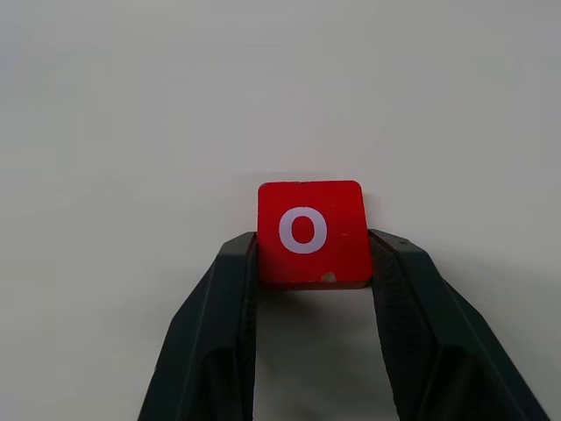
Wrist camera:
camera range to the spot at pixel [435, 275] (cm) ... 6.9
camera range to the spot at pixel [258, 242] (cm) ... 9.2
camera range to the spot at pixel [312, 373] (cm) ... 9.0
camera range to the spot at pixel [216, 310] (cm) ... 6.4
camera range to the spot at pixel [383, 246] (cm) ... 8.5
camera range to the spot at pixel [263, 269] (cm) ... 9.1
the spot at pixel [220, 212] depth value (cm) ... 11.4
